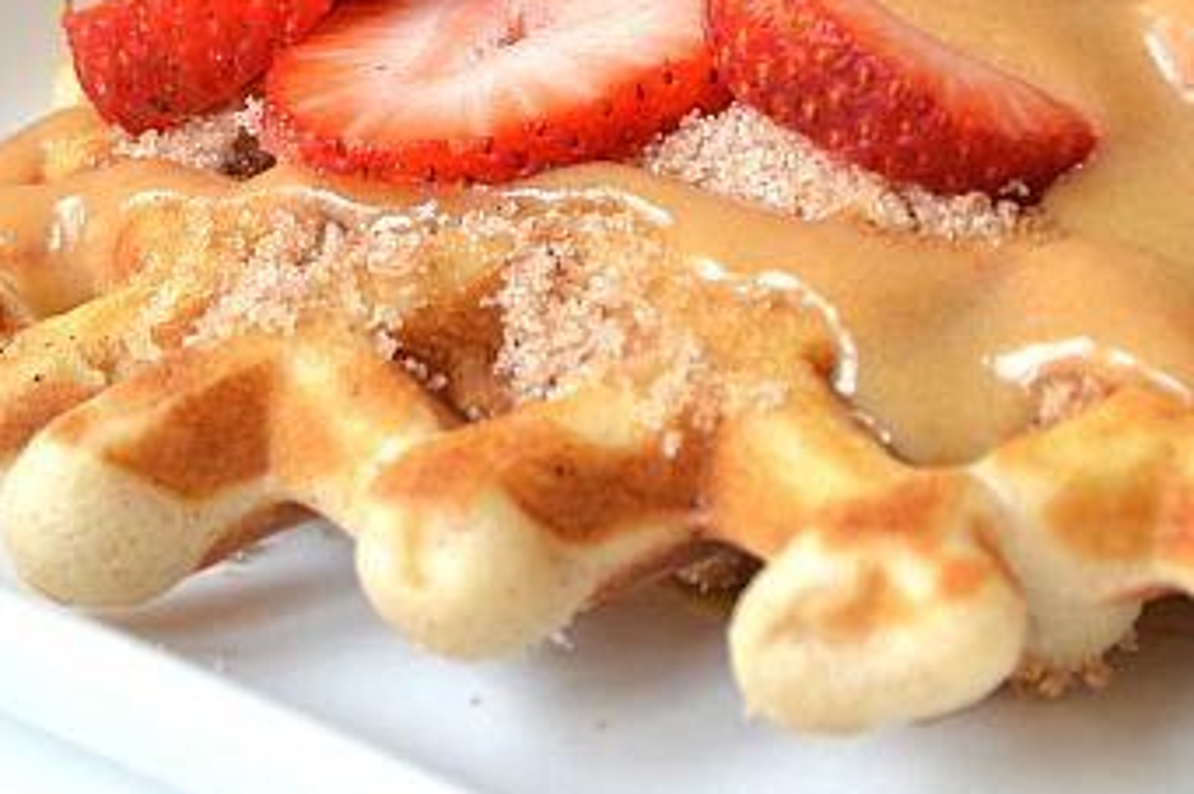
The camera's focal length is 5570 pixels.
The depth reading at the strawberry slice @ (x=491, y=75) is 471 mm.
